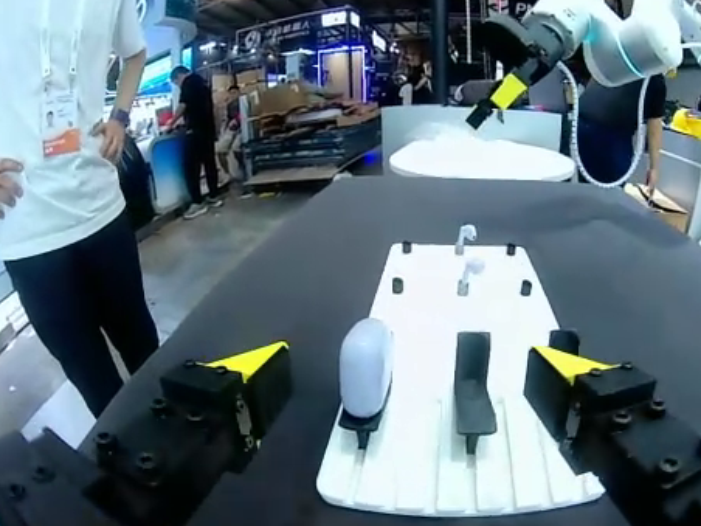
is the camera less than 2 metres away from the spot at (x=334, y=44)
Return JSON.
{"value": false}
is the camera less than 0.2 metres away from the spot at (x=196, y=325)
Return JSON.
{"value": false}
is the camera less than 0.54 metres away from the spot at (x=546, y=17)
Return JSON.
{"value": true}
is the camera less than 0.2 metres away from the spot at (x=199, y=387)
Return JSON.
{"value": true}
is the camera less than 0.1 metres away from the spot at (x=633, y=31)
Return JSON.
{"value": false}
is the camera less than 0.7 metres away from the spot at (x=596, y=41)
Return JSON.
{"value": true}
